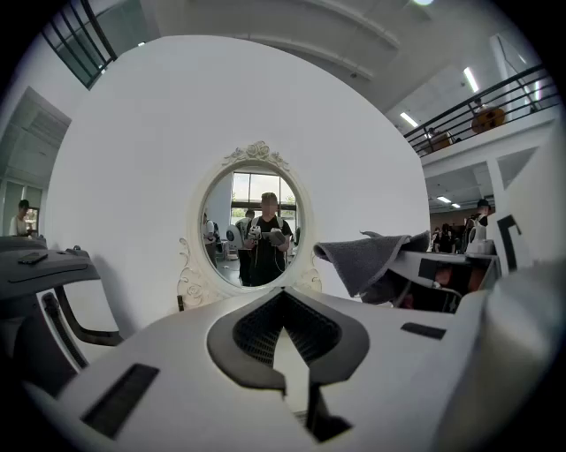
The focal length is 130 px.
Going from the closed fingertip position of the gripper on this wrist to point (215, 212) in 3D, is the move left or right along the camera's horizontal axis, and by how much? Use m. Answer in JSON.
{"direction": "left", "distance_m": 0.306}

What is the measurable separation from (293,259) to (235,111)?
0.79 metres

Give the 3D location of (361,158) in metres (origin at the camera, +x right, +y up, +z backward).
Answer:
(0.471, 0.402, -0.689)

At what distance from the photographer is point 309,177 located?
0.61 m

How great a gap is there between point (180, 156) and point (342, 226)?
83.6cm

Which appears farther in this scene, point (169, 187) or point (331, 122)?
point (331, 122)

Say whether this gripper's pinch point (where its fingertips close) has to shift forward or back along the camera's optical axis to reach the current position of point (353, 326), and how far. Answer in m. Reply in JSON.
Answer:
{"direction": "back", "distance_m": 0.059}

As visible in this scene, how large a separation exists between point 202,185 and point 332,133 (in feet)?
2.42

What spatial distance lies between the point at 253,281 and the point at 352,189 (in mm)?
682

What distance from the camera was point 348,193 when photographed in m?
0.65

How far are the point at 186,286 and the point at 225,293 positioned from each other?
172 mm

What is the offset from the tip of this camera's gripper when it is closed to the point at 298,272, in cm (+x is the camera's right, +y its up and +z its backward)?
(6.1, -16.1, -46.9)

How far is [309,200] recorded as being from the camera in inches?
23.62

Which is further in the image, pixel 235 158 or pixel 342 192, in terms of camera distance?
pixel 342 192

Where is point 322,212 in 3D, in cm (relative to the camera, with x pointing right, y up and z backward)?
(18.5, 6.0, -61.2)

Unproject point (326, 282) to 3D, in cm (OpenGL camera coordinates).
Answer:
(21.2, -27.9, -60.3)

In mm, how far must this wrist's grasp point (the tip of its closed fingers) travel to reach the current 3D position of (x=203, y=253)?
518

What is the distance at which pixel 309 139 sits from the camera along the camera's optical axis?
2.018 feet

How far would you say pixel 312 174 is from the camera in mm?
609

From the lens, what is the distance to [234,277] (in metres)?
0.56

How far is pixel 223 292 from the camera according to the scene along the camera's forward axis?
1.624 ft

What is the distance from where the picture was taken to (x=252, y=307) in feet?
0.24

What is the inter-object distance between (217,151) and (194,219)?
313mm

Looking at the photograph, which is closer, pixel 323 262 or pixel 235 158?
pixel 235 158

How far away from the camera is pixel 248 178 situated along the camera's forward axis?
589 millimetres
